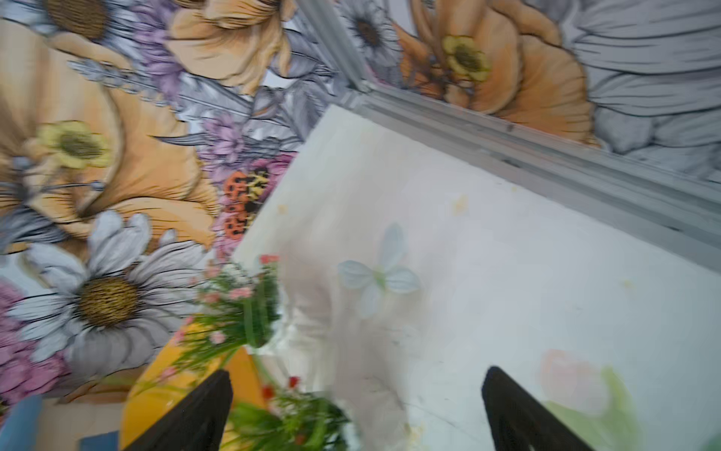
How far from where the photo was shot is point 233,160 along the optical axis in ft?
1.490

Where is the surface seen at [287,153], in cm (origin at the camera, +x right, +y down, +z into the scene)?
(-13.5, -15.4, 51.1)

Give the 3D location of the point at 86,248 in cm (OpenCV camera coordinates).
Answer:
(-41.2, 1.9, 38.9)

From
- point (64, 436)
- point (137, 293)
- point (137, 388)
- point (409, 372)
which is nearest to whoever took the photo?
point (409, 372)

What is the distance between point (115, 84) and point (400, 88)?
1.343ft

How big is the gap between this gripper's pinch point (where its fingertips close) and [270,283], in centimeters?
19.7

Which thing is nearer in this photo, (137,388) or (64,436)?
(64,436)

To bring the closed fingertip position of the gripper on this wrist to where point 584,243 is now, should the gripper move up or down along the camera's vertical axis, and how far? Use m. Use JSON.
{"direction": "up", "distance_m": 0.044}

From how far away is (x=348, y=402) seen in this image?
0.961 feet

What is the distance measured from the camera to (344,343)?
0.318m

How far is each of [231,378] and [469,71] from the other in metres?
0.474

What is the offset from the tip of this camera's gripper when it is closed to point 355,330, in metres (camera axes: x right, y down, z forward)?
(0.001, 0.060, 0.220)

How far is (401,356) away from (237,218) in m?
0.406

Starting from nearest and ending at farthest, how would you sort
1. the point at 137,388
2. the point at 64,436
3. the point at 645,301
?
the point at 645,301 → the point at 64,436 → the point at 137,388

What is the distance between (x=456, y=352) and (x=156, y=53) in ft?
1.623

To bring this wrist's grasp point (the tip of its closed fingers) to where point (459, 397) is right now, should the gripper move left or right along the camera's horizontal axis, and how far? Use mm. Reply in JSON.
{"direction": "right", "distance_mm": 99}

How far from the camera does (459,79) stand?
1.090 ft

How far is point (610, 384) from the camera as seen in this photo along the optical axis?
190 millimetres

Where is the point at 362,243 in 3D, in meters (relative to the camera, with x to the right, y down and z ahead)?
(0.011, 0.011, 0.348)

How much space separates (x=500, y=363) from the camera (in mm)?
228

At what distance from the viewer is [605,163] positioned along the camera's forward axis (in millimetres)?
262

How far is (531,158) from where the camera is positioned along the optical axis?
0.962 ft

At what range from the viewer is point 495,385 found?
0.085 m

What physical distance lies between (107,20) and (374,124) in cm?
34.6

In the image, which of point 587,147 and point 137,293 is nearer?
point 587,147

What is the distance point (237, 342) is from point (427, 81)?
407mm

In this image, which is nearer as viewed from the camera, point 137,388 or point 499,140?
point 499,140
